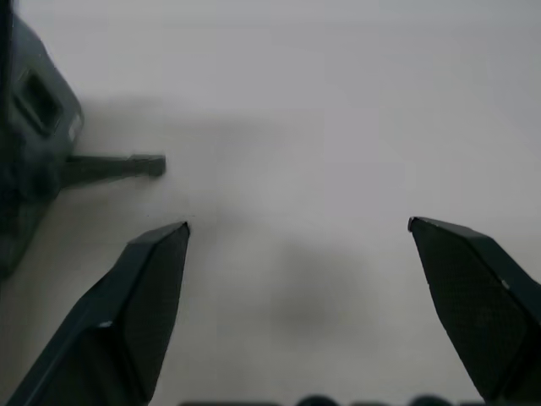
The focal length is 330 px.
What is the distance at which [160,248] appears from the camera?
0.247 feet

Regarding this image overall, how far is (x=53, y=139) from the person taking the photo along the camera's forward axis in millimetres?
144

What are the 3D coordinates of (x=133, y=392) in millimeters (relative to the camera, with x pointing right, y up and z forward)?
(-27, -38, 66)

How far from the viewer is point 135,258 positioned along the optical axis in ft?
0.23

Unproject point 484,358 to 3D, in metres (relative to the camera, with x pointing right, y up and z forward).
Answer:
(0.045, -0.032, 0.069)

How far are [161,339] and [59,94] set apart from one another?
13.1 centimetres

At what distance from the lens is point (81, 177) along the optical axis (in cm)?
14.1

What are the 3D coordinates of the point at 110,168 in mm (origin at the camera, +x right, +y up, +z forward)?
(-70, 15, 148)

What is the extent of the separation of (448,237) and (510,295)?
2.2 cm

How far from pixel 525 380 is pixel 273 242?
105 millimetres

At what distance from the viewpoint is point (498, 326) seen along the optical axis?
6.4cm

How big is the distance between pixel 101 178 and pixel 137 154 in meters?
0.04

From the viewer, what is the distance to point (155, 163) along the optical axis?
17.2 centimetres

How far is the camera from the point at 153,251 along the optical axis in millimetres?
72

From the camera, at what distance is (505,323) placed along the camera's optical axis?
6.2 cm

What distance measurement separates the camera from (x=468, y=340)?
0.07 metres

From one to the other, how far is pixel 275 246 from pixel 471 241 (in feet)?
0.30
